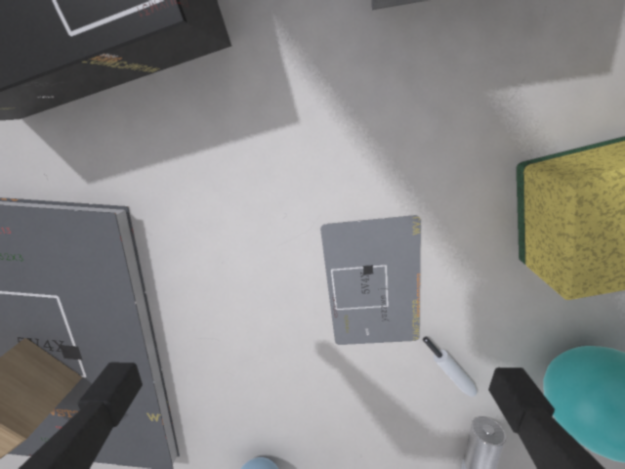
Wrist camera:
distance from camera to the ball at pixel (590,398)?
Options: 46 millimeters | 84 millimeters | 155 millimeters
155 millimeters
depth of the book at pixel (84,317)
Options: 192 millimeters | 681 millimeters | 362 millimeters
192 millimeters
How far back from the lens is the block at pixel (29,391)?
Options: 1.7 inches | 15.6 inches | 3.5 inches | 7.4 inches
7.4 inches
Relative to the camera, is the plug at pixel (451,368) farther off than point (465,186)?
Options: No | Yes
Yes
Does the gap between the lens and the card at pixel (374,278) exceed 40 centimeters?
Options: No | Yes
No
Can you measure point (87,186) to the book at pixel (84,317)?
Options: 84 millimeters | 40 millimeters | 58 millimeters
84 millimeters
